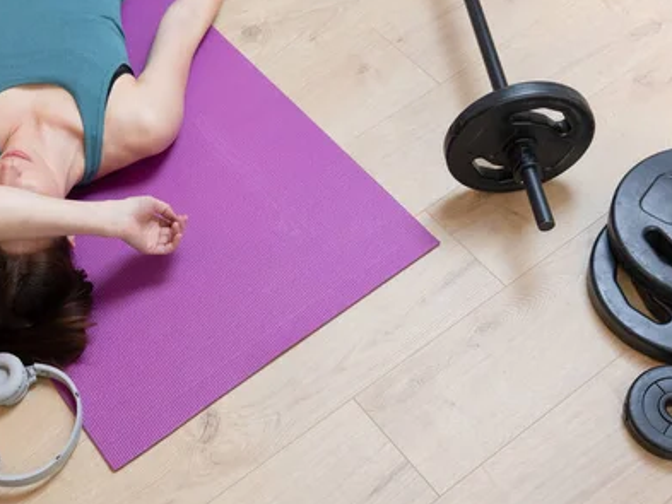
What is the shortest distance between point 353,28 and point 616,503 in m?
0.88

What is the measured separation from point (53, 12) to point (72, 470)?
0.68 m

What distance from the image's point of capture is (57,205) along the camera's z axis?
46.7 inches

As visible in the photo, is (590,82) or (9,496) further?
(590,82)

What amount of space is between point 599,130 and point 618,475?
1.81 ft

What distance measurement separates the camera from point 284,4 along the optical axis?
161 cm

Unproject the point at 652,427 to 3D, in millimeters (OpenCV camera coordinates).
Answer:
(389, 217, 1142)

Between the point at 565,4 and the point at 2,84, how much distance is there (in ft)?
3.05

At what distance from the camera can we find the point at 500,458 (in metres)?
1.15

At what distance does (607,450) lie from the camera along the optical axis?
1.16 meters

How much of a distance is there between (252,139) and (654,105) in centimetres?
63

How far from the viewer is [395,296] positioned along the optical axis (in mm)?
1282

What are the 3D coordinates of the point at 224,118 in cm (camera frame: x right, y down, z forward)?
(-18, -21, 145)

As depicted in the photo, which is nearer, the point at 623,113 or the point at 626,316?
the point at 626,316

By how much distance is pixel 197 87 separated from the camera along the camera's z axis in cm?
149

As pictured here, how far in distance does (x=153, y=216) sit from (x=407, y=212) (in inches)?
14.5

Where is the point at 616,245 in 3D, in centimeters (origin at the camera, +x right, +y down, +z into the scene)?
(38, -1, 124)

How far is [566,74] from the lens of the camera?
4.92 feet

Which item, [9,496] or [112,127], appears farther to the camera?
[112,127]

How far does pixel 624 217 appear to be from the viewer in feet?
4.08

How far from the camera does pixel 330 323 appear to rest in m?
1.26
